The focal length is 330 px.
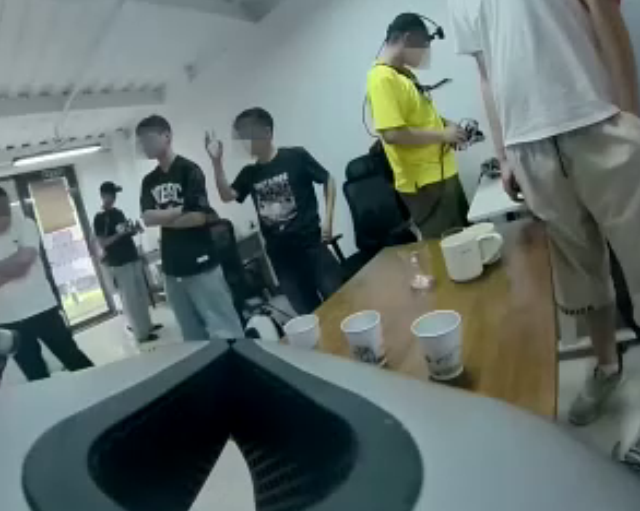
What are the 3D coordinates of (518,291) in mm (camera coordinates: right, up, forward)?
(416, -87, 689)

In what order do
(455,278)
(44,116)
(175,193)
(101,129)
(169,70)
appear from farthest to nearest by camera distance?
(101,129), (169,70), (44,116), (175,193), (455,278)

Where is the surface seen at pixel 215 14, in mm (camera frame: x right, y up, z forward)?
(-803, 2032, 2189)

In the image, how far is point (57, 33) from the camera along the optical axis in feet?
5.474

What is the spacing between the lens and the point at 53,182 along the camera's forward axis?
3791mm

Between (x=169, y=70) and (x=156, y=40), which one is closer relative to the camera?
(x=156, y=40)

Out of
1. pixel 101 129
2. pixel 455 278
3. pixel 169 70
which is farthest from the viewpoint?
pixel 101 129

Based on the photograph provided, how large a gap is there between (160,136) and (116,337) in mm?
2990

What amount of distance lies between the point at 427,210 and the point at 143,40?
2.889 meters

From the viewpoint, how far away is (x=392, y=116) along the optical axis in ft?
4.886

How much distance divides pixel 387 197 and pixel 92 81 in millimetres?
3224

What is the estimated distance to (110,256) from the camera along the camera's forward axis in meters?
2.893

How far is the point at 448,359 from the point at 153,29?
3252 mm

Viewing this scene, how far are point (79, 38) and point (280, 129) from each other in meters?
2.048

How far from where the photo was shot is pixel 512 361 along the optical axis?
0.506 m

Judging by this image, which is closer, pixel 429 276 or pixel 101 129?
pixel 429 276

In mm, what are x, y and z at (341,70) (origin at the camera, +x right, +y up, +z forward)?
(236, 1464, 2425)

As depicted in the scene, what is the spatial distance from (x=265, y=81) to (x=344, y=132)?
3.170ft

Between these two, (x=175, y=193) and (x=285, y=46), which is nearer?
(x=175, y=193)

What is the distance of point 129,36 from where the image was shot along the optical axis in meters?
2.184

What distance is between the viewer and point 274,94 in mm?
2829

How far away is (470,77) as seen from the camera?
2019mm

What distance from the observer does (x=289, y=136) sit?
9.576 feet
